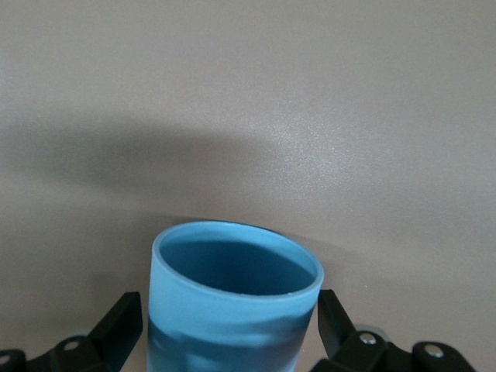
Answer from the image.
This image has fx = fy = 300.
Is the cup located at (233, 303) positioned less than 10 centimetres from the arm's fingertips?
yep
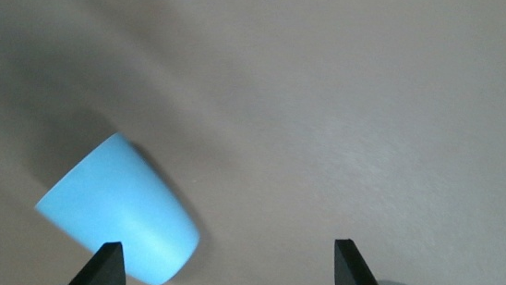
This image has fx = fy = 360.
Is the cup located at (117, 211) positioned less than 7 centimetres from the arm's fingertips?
nope
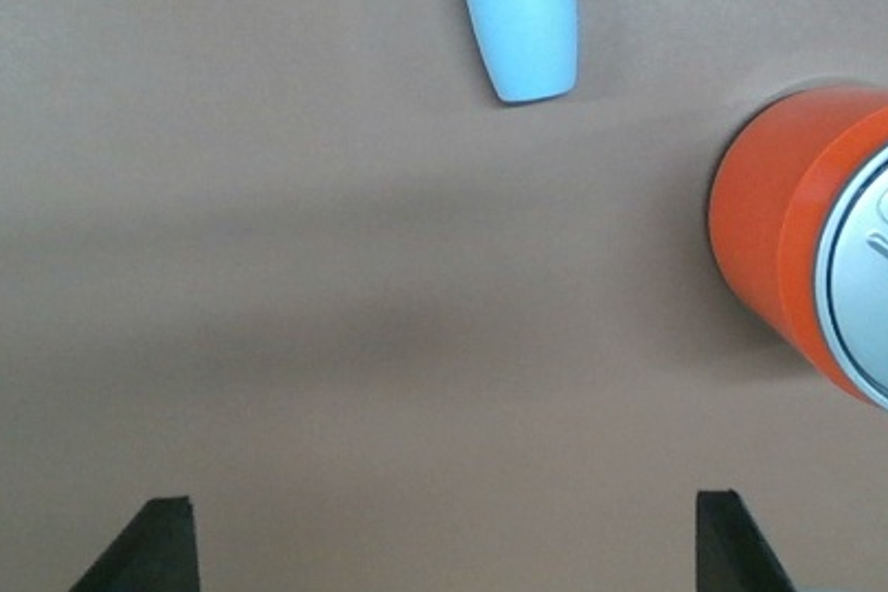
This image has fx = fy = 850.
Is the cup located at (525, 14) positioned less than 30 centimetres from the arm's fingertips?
nope
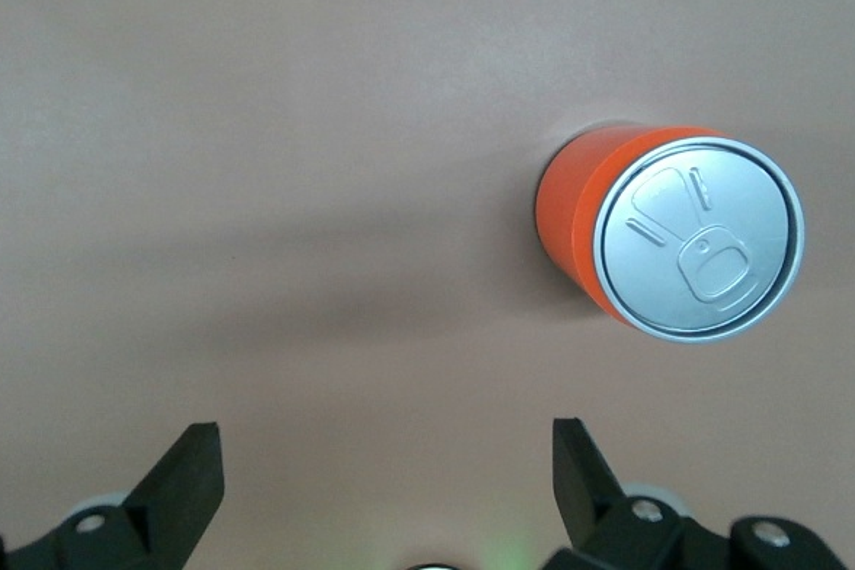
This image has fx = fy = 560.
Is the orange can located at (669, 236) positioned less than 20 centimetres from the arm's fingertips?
nope
